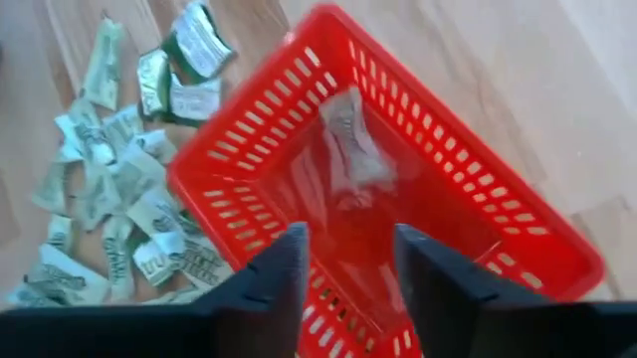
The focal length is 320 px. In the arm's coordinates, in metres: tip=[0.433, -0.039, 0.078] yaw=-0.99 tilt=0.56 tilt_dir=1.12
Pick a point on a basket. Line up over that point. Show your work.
Basket: at (249, 173)
Spot straight below the gripper: (385, 227)
Error right in the picture ~ -0.080 m
Error up in the picture ~ 0.032 m
Picture right, in the arm's axes = (cos(yaw), sin(yaw)) = (cos(-0.99), sin(-0.99)) = (0.549, -0.836)
Picture up, in the arm's axes = (-sin(yaw), cos(yaw)) = (0.836, 0.549)
Move = error right * picture right + error up * picture up = -0.080 * (0.549, -0.836) + 0.032 * (0.836, 0.549) = (-0.017, 0.084) m
Goal = tip + move = (0.433, -0.039) + (-0.017, 0.084) = (0.416, 0.045) m
Length of the move = sqrt((-0.017)**2 + 0.084**2) = 0.086 m
Lined up to begin with (within 0.02 m)? 0.086 >= 0.02, so no
